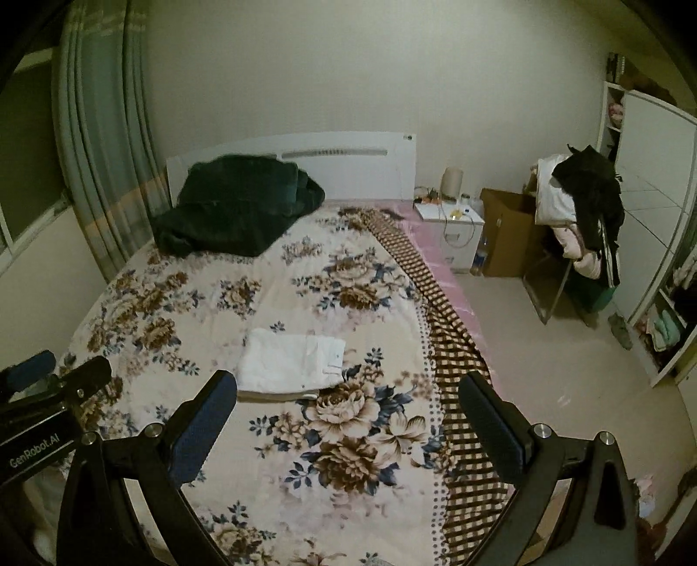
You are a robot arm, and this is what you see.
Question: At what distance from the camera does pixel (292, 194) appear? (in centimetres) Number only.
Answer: 152.4

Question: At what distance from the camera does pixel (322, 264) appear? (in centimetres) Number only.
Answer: 116.4

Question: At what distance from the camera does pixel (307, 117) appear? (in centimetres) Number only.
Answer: 151.0

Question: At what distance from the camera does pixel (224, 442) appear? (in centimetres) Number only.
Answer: 58.7

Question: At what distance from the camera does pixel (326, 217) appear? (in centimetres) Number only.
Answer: 156.0

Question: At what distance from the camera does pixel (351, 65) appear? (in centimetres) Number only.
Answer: 127.4

